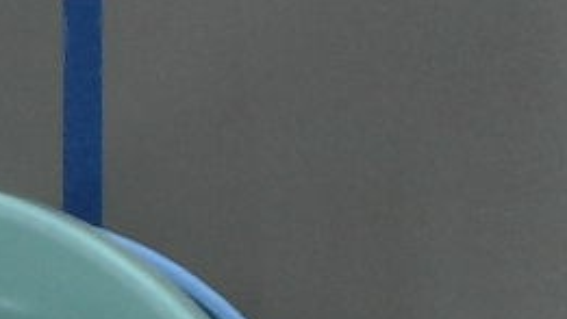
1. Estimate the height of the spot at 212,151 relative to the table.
0.0 cm
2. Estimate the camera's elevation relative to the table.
24.6 cm
